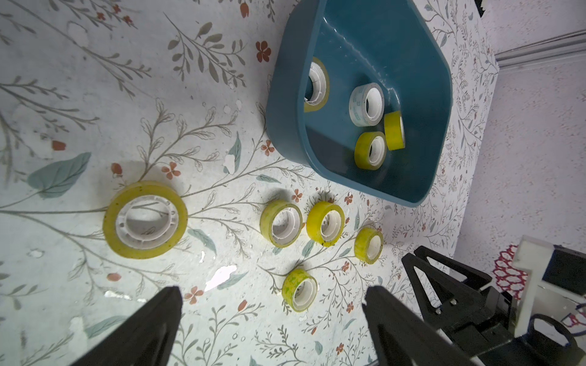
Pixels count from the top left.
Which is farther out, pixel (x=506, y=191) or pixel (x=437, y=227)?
Pixel (x=506, y=191)
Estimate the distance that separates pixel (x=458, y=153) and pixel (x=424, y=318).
42.4cm
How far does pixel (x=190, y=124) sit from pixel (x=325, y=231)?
18.8cm
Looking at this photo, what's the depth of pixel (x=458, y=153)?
50.7cm
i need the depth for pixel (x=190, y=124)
16.4cm
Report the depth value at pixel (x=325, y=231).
25.7cm
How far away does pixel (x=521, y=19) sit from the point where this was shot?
50.0cm
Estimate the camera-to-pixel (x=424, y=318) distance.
26.2cm
